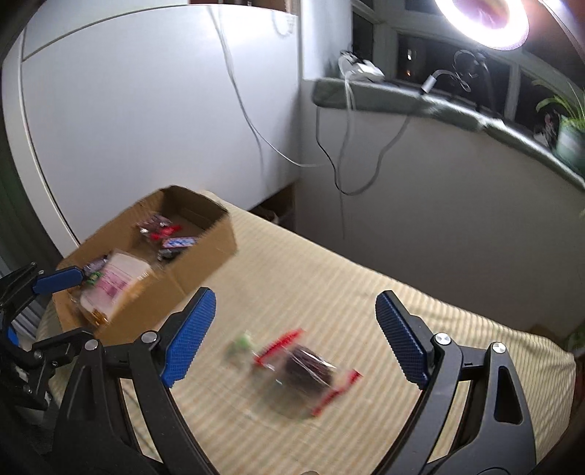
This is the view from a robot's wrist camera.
Find the cardboard box. Give the pixel, then the depth in cm.
(204, 251), 24.5 cm
How long would a straight line from pixel (443, 224) to the small green candy @ (239, 344) be?
Around 52.4 cm
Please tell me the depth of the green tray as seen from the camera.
I don't see any green tray in this image.
In terms of depth, which comes first from the camera: pixel (206, 89) or pixel (408, 190)?
Pixel (206, 89)
I'd like to know the distance between pixel (220, 271) and pixel (178, 403).
Around 17.4 cm
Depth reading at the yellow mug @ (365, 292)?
No yellow mug in view, so I can't say.
